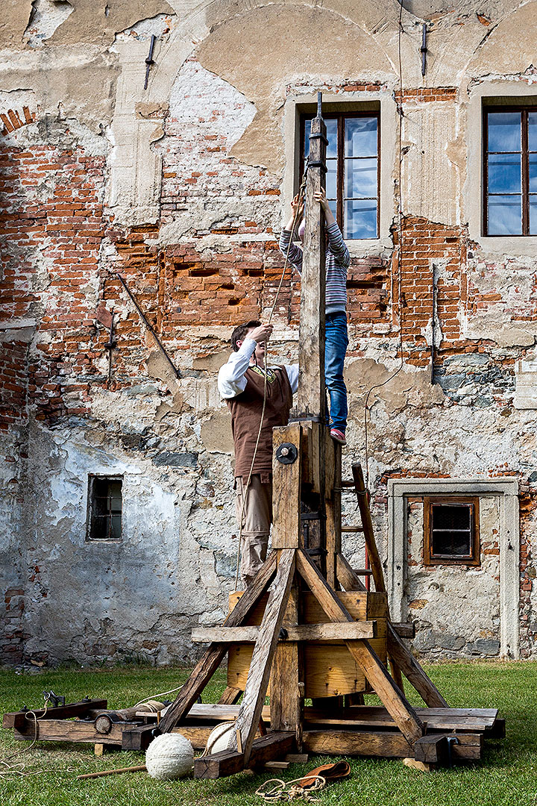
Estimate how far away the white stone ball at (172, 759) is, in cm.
405.9
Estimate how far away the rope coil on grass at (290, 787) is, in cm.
378.5
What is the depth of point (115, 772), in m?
4.16
